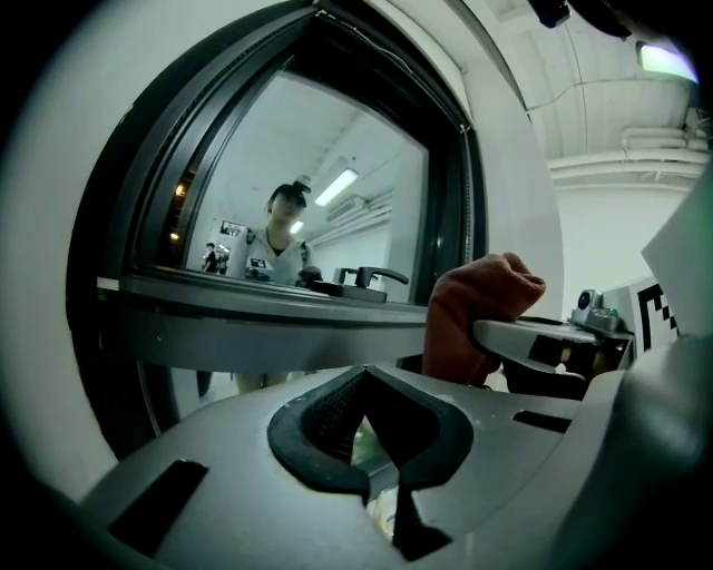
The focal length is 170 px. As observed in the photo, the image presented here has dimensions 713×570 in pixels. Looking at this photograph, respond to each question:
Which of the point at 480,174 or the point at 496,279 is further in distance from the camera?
the point at 480,174

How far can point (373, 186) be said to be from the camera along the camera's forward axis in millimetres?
2542

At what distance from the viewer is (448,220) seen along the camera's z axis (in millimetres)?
513

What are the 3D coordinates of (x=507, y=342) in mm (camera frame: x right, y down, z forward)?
(112, 45, 100)

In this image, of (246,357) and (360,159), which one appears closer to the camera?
(246,357)

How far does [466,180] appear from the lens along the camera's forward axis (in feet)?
1.539

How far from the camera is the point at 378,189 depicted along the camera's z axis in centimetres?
260.5

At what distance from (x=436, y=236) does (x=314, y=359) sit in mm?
540

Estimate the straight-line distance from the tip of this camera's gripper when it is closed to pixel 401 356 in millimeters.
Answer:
245

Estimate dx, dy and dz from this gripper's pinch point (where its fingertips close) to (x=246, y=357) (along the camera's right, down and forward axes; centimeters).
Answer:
(-14.2, 3.5, 5.7)

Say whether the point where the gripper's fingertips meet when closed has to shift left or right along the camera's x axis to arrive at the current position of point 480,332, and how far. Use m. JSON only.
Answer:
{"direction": "right", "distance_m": 0.090}

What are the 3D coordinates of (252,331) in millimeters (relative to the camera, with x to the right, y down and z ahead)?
(-124, 55, 170)

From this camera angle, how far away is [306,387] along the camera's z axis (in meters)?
0.074

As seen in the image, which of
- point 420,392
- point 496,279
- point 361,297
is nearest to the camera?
point 420,392

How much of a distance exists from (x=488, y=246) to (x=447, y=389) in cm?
56.0

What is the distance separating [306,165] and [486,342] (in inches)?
111.60

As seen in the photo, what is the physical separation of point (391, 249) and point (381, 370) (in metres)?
0.708

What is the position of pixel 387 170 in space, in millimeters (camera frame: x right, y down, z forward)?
(382, -1623, 2144)

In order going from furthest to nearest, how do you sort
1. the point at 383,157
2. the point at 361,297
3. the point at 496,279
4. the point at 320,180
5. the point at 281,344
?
the point at 320,180 > the point at 383,157 > the point at 361,297 > the point at 281,344 > the point at 496,279

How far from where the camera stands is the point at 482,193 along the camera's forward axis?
0.461 m

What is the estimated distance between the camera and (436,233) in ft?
1.812

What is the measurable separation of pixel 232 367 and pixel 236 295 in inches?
3.52

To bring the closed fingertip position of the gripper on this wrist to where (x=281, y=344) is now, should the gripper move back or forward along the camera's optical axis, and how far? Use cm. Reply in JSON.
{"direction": "forward", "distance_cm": 8.0}

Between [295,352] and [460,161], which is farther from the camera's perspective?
[460,161]

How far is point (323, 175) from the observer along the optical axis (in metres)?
2.297

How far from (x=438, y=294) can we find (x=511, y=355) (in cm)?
8.0

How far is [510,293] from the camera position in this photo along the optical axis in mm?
108
